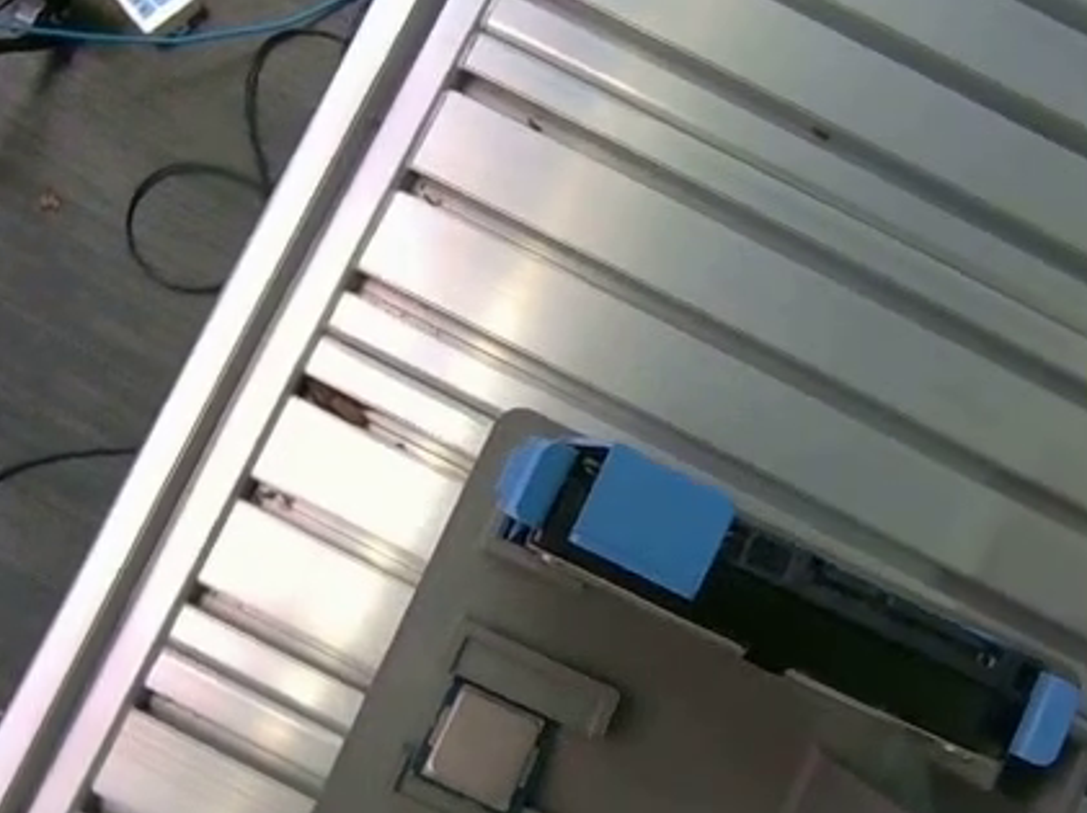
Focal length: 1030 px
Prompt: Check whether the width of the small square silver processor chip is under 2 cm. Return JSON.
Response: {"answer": false}

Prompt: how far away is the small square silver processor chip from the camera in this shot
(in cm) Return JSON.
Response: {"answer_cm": 33.0}

